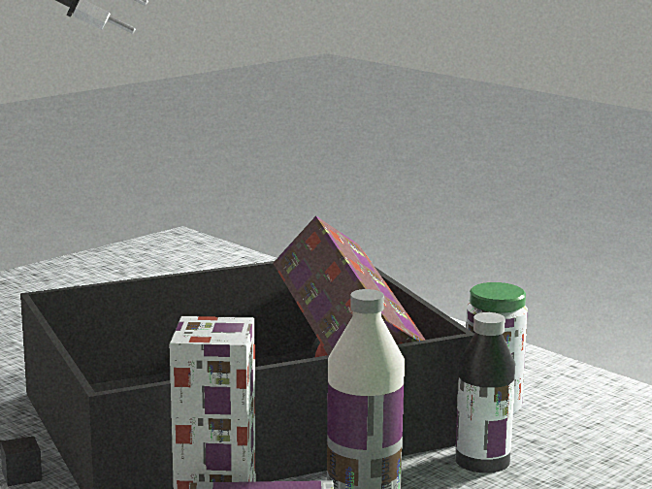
- Depth estimate for the bottle at 365,401, please.
- 1.22 metres
- Given 1 metre, is point 127,353 nearer the camera than that? (Y/N)
- N
- Depth comparison between point 206,469 and point 82,291: which is farther?
- point 82,291
